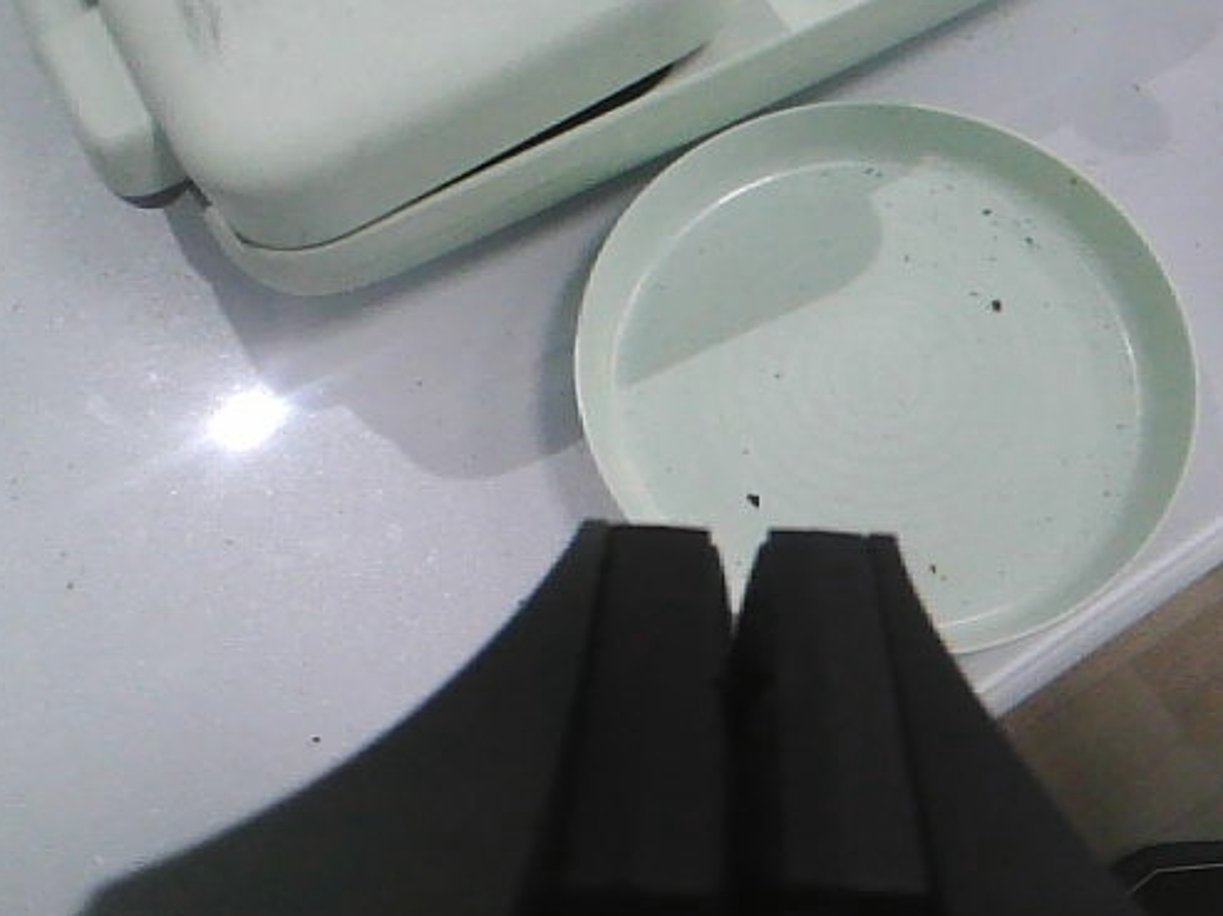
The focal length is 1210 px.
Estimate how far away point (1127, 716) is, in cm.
108.0
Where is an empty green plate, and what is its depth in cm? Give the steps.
Location: (889, 358)
Opposite edges: (591, 275), (1191, 453)
Span in the image = √((1191 - 591)² + (453 - 275)²) = 626 px
True span ≈ 18.5 cm
Distance from the camera = focal length × true span / span in the image = 1210 × 18.5 / 626 = 35.8 cm
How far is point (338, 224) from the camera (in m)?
0.326
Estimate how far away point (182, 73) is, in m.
0.314
